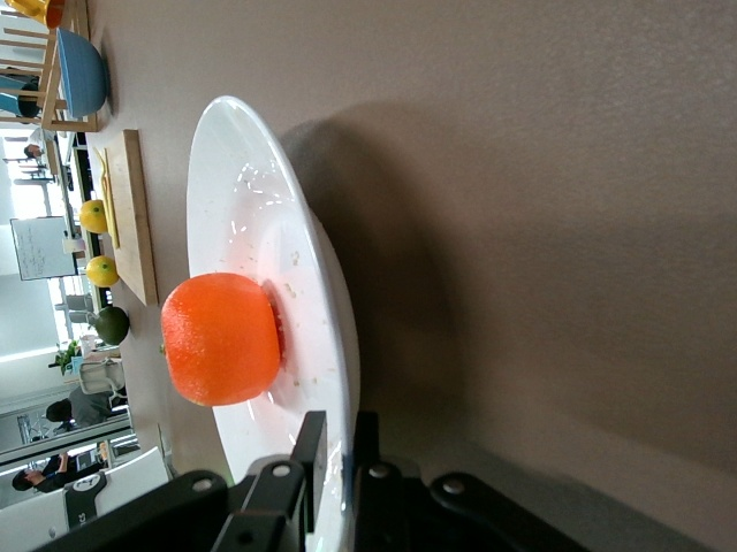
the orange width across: 59 mm.
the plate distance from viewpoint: 231 mm.
